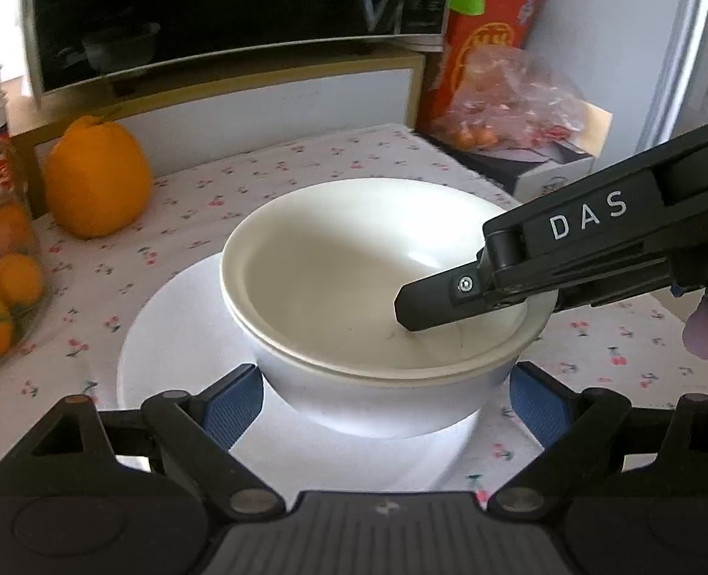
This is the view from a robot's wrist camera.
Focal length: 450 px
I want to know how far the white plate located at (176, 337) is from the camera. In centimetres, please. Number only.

22.9

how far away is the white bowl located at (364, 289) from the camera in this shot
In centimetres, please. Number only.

17.8

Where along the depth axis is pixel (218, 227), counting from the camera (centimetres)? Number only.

35.3

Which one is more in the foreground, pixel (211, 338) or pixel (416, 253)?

pixel (416, 253)

